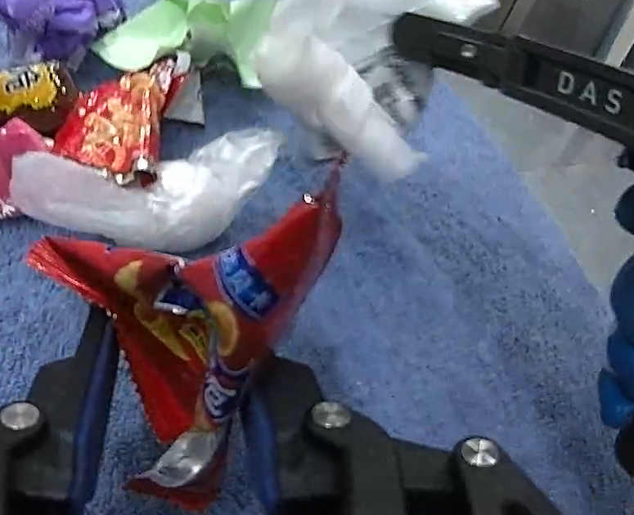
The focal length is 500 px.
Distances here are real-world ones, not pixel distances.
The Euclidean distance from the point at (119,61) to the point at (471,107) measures 1676 mm.
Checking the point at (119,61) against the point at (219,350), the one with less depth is the point at (219,350).
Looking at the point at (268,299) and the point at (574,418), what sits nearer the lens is the point at (268,299).
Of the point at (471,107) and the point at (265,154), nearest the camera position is the point at (265,154).
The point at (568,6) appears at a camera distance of 1924 mm.
